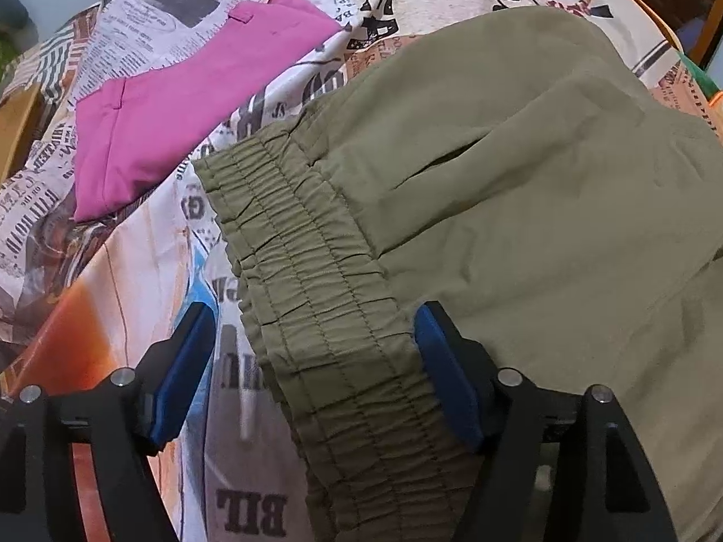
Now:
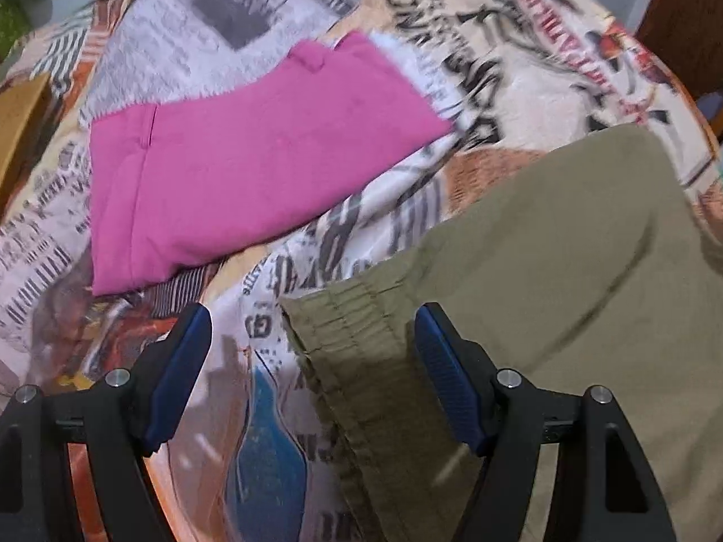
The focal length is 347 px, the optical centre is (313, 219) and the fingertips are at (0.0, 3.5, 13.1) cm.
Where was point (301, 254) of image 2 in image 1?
[221, 142]
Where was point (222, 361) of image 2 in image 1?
[168, 246]
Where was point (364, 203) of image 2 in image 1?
[268, 96]
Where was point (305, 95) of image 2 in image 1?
[237, 40]
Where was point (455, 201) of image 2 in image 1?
[353, 82]
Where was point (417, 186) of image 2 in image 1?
[322, 79]
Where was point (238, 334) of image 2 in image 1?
[177, 218]
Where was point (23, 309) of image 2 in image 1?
[19, 239]
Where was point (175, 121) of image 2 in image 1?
[141, 86]
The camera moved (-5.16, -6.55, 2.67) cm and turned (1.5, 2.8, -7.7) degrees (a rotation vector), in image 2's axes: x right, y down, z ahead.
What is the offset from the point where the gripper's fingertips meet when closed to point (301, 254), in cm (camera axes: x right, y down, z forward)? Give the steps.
Match in image 1: (221, 142)
Lens distortion: small
Without the rotation = (221, 142) rotated by (-1.5, -2.8, 7.7) degrees = (214, 138)
Shift in y = 138 - 254 = -116 px
Pixels from centre = 138 - 219 = -81 px
Depth = (focal length * move down - pixels from centre * move ahead) / shift = (347 * (-6.55) - (-81) * 2.67) / (-116) = (-2272.85 - (-216.27)) / (-116) = -2056.58 / (-116) = 17.7 cm
Right of the camera = (x - centre x) * depth / focal length = (301 - 313) * 17.7 / 347 = -0.6 cm
Down from the camera = (y - centre y) * depth / focal length = (254 - 219) * 17.7 / 347 = 1.8 cm
Offset = (right, down, depth) - fingertips = (-0.6, 1.8, 17.7) - (0.0, 3.5, 13.1) = (-0.6, -1.7, 4.6) cm
Is that point where the fingertips would close? no
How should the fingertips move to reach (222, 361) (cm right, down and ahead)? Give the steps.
Match in image 1: (168, 246)
Lens distortion: too large to triangulate
Estimated depth: about 15.9 cm
Right of the camera: about -4.5 cm
Down from the camera: about 7.1 cm
Offset = (right, down, depth) - fingertips = (-4.5, 7.1, 15.9) - (0.0, 3.5, 13.1) = (-4.5, 3.6, 2.8) cm
Is that point where the fingertips would close? no
